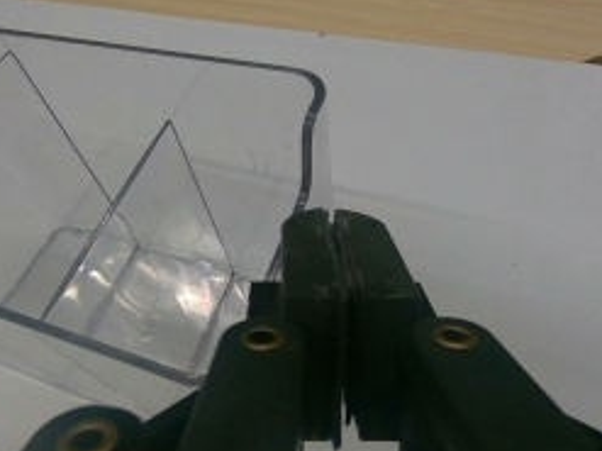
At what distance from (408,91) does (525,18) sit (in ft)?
0.360

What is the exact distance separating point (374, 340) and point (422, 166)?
154mm

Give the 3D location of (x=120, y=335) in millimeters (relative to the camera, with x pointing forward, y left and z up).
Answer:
(188, 65, -39)

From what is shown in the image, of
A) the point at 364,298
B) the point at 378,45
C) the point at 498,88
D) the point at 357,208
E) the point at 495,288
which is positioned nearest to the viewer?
the point at 364,298

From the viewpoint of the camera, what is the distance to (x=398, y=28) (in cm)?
30.8

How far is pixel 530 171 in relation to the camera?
0.692 ft

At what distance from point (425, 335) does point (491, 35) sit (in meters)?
0.271

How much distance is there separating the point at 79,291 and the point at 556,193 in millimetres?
186

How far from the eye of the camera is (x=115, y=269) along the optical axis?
20.3cm

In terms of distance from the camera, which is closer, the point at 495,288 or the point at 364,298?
the point at 364,298

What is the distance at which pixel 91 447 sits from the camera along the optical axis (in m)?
0.054

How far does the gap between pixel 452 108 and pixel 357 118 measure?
42mm

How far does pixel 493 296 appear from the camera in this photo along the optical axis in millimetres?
183

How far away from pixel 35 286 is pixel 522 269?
182mm

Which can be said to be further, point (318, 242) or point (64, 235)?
point (64, 235)

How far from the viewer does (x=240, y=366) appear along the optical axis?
6.4 cm

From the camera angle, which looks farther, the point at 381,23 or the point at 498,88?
the point at 381,23

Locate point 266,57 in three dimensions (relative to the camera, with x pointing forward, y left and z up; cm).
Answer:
(27.2, 1.8, 8.7)

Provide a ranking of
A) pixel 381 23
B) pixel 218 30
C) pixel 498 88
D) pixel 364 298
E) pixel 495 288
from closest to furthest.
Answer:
1. pixel 364 298
2. pixel 495 288
3. pixel 498 88
4. pixel 218 30
5. pixel 381 23

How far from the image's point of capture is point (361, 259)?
84mm

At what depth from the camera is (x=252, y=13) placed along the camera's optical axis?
0.333 metres

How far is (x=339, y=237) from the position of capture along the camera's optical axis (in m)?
0.093

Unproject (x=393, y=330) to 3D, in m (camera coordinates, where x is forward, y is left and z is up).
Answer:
(0.074, -0.013, -0.015)
